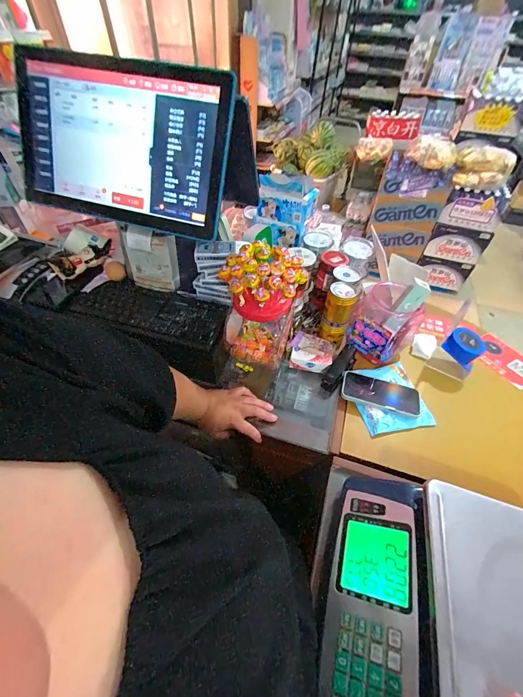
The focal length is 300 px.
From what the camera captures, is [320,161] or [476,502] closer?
[476,502]

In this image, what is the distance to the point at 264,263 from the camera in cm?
52.3

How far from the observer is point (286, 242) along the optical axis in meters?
0.82

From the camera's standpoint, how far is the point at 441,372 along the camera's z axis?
736 mm

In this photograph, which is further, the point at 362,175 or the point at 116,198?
the point at 362,175

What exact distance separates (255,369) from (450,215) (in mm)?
2073

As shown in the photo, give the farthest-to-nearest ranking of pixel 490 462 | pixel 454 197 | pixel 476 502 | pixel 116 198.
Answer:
pixel 454 197
pixel 490 462
pixel 116 198
pixel 476 502

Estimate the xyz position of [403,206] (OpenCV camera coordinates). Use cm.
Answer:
(101.3, -101.3, 212.7)

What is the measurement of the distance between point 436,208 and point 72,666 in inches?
101.85

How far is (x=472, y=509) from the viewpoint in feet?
1.37

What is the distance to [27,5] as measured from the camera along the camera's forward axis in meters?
0.94

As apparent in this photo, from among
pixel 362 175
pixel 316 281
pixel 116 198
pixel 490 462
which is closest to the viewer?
pixel 116 198

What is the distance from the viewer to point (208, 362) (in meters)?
0.64

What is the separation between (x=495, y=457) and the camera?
605 mm

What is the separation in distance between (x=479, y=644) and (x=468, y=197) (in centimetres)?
242.0

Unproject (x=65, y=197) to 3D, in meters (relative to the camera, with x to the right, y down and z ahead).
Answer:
(-0.356, -0.275, 0.542)

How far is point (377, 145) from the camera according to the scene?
7.563 ft

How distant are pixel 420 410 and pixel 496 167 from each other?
2.12 metres

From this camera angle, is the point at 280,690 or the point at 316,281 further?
the point at 316,281

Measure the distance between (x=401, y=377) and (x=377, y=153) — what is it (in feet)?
7.57

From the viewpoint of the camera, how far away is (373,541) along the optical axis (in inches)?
17.42

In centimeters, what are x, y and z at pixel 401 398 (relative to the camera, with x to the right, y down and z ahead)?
(30.7, 10.9, 65.5)

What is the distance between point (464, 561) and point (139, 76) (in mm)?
814
